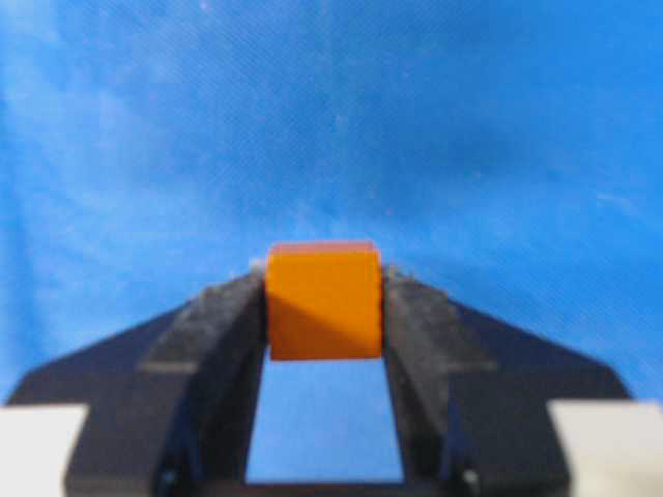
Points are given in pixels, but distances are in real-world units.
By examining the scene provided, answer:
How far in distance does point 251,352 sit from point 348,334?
1.9 cm

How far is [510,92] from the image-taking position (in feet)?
0.678

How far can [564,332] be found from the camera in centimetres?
21.9

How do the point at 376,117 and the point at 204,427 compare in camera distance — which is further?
the point at 376,117

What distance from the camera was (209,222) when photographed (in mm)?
211

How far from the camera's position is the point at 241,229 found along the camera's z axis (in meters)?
0.211

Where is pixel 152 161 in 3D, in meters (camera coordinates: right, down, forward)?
(-0.054, -0.030, 0.207)

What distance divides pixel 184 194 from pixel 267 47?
5.1 centimetres

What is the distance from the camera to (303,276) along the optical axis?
0.431 feet

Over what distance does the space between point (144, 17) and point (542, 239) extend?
0.460 feet

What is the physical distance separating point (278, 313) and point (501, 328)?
0.045 m

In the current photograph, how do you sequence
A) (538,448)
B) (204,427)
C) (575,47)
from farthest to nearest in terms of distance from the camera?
(575,47)
(204,427)
(538,448)

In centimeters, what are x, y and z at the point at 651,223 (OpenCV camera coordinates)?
(10.3, -1.1, 21.5)

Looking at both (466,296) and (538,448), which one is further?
(466,296)

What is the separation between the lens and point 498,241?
0.214 metres

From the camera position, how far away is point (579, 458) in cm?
7.7

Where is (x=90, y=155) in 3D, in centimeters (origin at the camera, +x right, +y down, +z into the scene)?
(-7.3, -3.1, 20.7)

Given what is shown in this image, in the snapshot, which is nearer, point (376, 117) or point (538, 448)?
point (538, 448)

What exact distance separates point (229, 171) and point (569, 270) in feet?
0.369

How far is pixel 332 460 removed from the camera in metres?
0.225

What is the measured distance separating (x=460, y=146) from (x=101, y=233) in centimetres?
11.5

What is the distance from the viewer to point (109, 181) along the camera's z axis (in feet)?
0.683

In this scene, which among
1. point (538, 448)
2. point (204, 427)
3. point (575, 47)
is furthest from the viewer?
point (575, 47)
